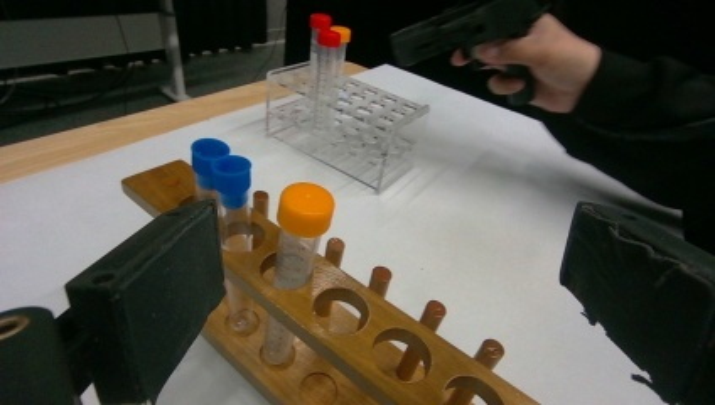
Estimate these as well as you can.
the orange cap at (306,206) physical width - 0.02 m.
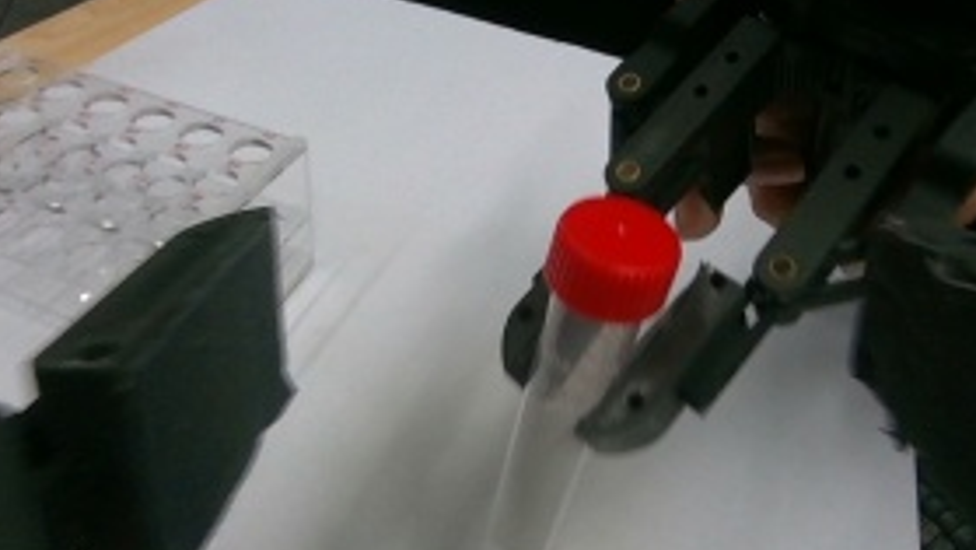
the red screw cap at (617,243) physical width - 0.02 m.
